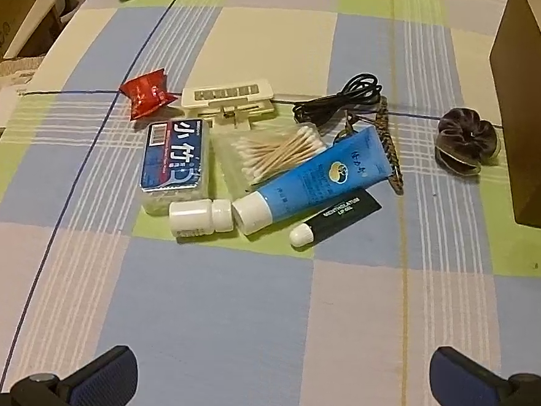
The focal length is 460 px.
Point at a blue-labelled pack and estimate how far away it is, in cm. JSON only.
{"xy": [177, 156], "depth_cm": 36.1}
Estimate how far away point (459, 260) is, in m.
0.35
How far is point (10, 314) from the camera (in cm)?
31.6
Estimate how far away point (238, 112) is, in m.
0.41
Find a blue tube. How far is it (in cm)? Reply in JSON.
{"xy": [317, 178], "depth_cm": 35.8}
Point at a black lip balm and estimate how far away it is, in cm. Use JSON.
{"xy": [336, 218], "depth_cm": 35.3}
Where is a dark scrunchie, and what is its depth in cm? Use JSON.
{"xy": [468, 141], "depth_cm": 38.6}
